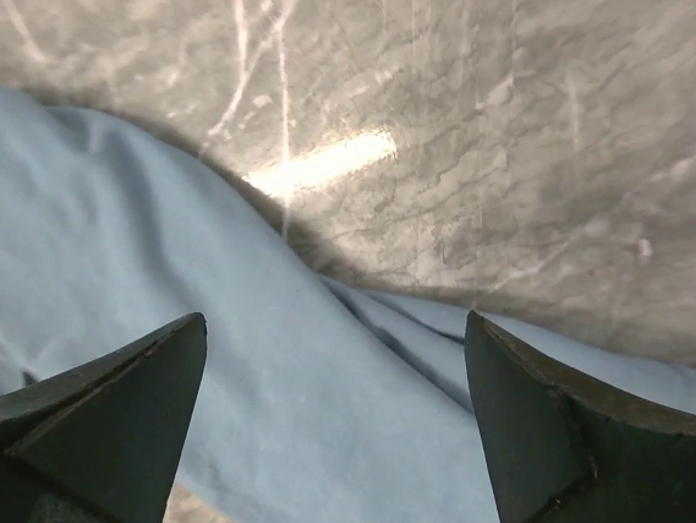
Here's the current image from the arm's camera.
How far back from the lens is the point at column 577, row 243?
~7.7 inches
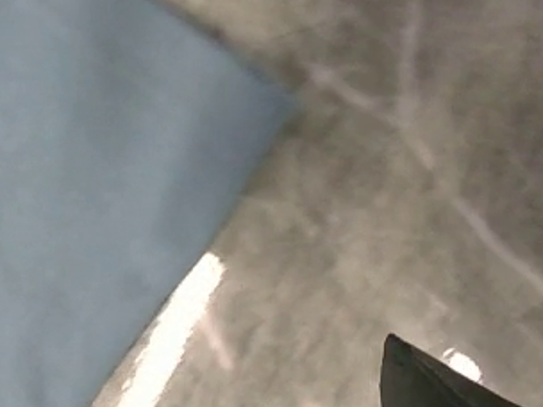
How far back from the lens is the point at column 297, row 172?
~7.3 inches
